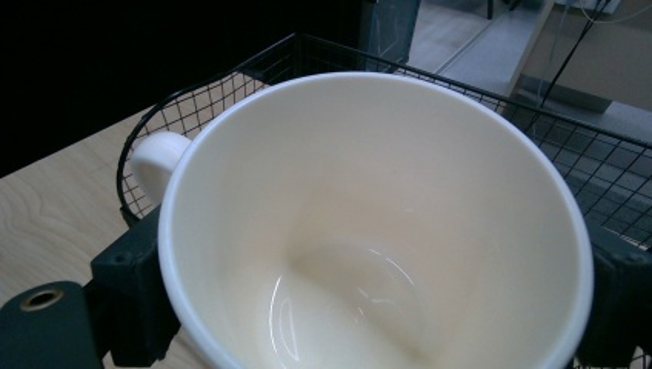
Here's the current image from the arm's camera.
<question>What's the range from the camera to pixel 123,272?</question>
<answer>Its depth is about 2.4 inches.</answer>
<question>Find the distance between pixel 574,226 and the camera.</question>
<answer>It's about 2.6 inches away.</answer>
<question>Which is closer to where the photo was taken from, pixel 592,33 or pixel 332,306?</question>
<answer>I'd say pixel 332,306.</answer>
